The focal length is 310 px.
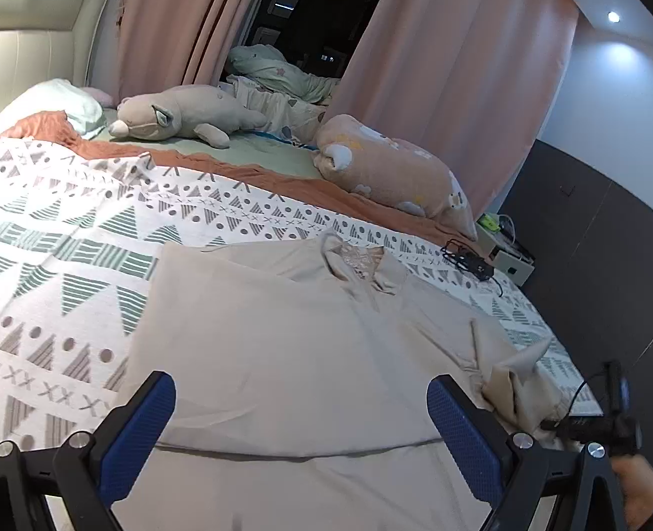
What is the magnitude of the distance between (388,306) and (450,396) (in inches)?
15.02

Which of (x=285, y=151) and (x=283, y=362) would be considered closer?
(x=283, y=362)

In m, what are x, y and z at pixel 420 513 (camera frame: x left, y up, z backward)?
(-0.090, -0.215, -0.198)

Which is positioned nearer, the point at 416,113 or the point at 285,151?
the point at 285,151

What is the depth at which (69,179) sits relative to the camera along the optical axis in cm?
41.7

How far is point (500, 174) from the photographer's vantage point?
4.866 ft

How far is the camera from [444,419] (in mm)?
94

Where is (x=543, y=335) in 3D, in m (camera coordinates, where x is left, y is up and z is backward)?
(-0.586, -0.170, -0.659)

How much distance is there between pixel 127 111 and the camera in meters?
0.701

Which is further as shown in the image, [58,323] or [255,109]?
[255,109]

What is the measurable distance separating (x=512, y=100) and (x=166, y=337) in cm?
186.8

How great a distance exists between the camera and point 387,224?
0.778 metres

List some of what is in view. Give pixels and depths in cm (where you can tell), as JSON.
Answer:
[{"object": "patterned bedspread", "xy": [25, 259]}, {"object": "beige garment", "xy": [300, 364], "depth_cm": 30.5}]

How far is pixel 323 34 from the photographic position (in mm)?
1532

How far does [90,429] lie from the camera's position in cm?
16.0

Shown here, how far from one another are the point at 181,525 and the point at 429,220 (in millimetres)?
992

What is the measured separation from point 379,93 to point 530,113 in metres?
0.941

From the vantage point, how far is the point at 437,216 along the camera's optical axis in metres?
0.989
